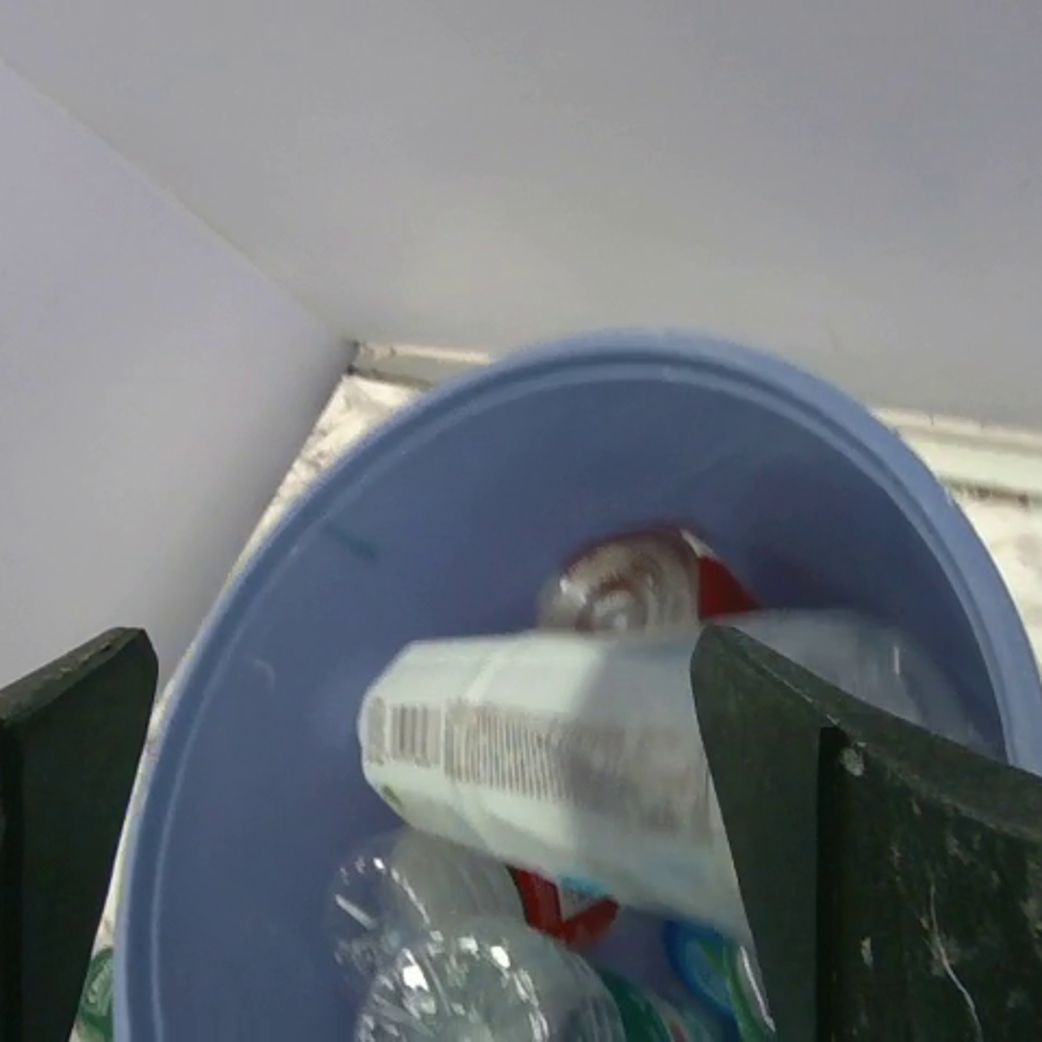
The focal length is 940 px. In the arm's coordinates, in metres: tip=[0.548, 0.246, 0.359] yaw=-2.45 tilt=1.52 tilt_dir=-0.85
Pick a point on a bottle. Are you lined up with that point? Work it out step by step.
Bottle: at (483, 982)
Going straight down, the gripper lands at: (632, 777)
Error right in the image ≈ -0.058 m
Error up in the image ≈ -0.029 m
Image right, in the arm's axes = (cos(yaw), sin(yaw)) = (cos(-2.45), sin(-2.45)) = (-0.770, -0.638)
Image up, in the arm's axes = (-sin(yaw), cos(yaw)) = (0.638, -0.770)
Move = error right * image right + error up * image up = -0.058 * (-0.770, -0.638) + (-0.029) * (0.638, -0.770) = (0.026, 0.059) m
Target = tip + move = (0.548, 0.246) + (0.026, 0.059) = (0.574, 0.305) m
Length of the move = sqrt(0.026^2 + 0.059^2) = 0.064 m
Lined up (within 0.02 m)? 0.064 >= 0.02, so no
